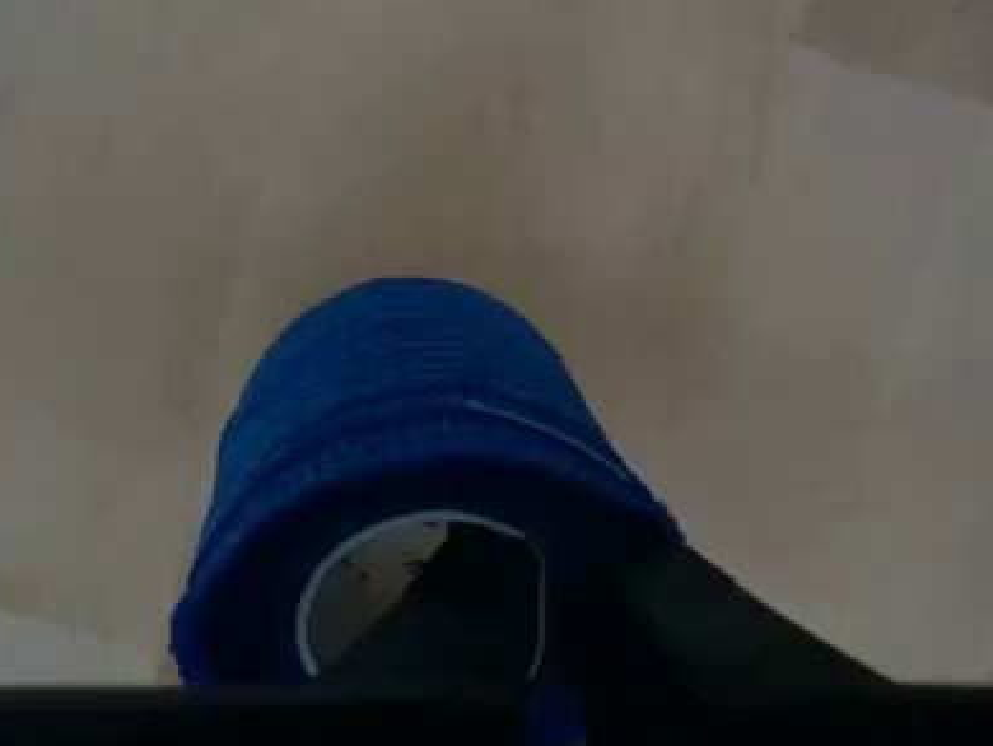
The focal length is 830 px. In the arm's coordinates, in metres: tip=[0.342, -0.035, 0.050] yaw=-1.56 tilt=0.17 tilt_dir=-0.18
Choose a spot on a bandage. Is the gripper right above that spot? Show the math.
Bandage: pixel (401, 485)
Spot straight below the gripper: (514, 426)
Gap right in the picture ≈ -0.018 m
Gap up in the picture ≈ 0.013 m (measured parallel to the ground, though from here the point appears below the landing spot)
Picture right, in the arm's axes = (cos(yaw), sin(yaw)) = (cos(-1.56), sin(-1.56)) = (0.011, -1.000)
Picture up, in the arm's axes = (-sin(yaw), cos(yaw)) = (1.000, 0.011)
Move = gap right · picture right + gap up · picture up = -0.018 · (0.011, -1.000) + 0.013 · (1.000, 0.011) = (0.013, 0.018) m
Target = tip + move = (0.342, -0.035) + (0.013, 0.018) = (0.355, -0.017) m
Length of the move = √(0.013² + 0.018²) = 0.022 m
Lined up (within 0.02 m)? 0.022 ≥ 0.02, so no
